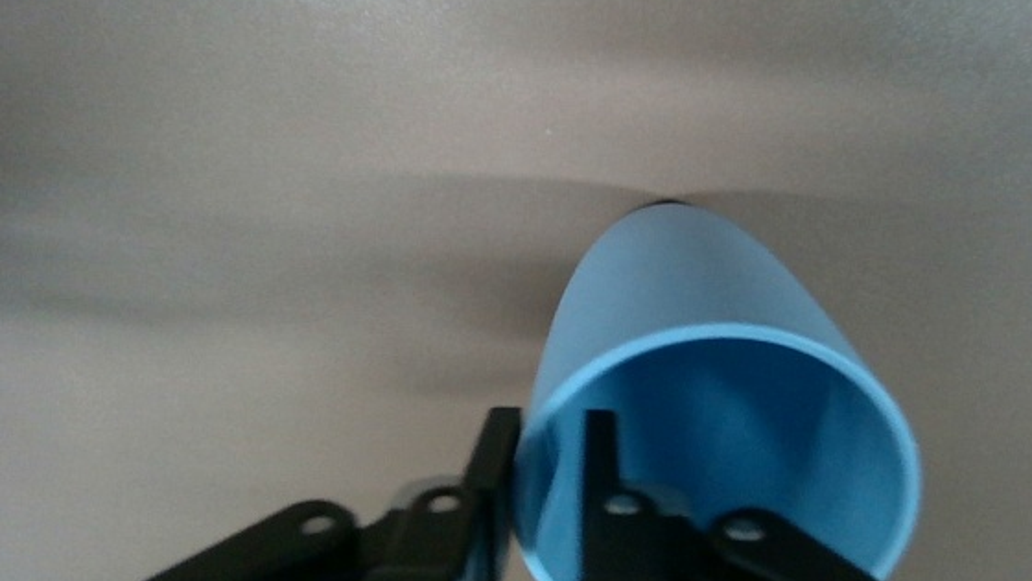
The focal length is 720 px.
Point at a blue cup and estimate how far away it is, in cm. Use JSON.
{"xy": [747, 404], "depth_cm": 20.6}
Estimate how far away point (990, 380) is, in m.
0.245
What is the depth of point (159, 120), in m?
0.219
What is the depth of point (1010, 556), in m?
0.270
